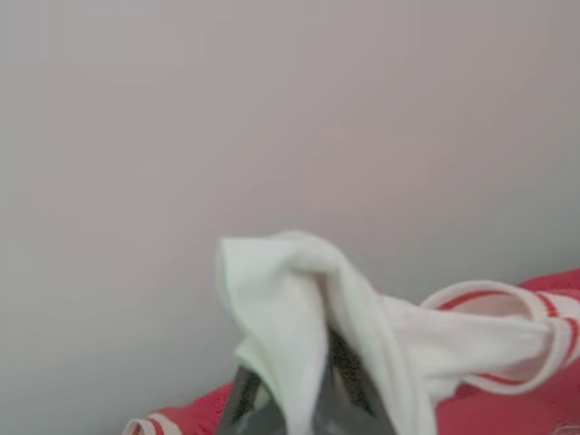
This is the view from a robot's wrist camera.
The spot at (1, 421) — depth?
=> 0.427 m
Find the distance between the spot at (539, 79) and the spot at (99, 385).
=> 0.369 m
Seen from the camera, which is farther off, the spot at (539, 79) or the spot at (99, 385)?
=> the spot at (99, 385)
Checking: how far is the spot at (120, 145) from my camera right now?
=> 0.318 m
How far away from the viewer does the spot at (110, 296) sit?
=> 0.377 m
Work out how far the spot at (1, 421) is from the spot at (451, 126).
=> 0.385 m
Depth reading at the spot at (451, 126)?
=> 0.356 m
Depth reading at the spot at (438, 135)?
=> 0.356 m
